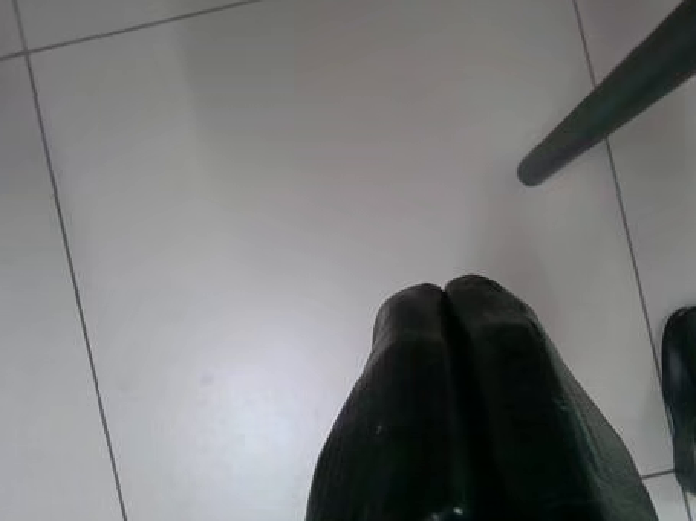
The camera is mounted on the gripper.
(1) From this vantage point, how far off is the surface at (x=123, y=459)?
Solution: ~658 millimeters
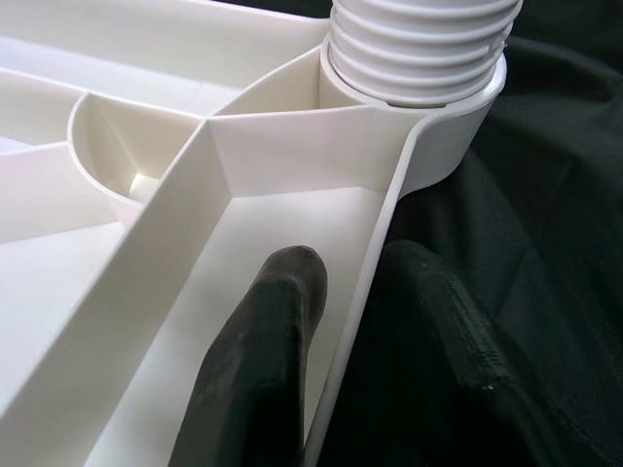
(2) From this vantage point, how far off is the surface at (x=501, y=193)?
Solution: ~131 millimeters
